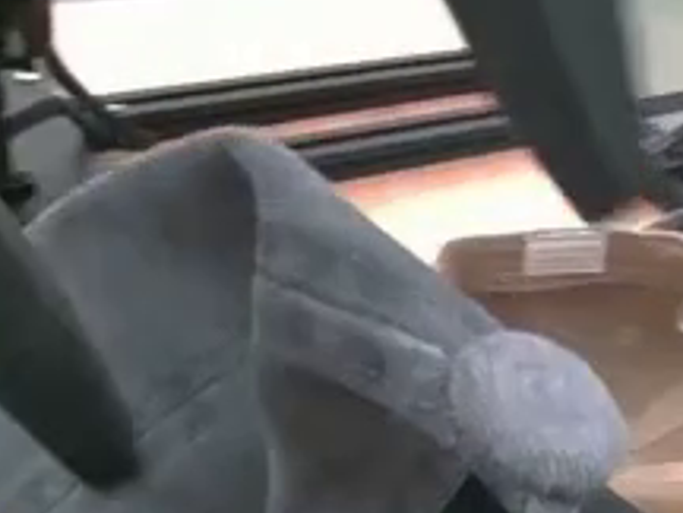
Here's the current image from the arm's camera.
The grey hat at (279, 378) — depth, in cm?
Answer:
11.1
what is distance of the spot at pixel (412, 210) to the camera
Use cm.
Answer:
55.4
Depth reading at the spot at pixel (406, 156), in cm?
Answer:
57.6
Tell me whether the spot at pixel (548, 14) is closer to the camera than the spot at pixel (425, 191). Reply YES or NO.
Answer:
YES
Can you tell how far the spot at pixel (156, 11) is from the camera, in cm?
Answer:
63.8
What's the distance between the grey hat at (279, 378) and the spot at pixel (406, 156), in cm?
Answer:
47.2
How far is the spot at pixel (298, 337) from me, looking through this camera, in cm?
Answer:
10.9
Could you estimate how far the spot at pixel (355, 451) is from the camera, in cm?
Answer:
10.7
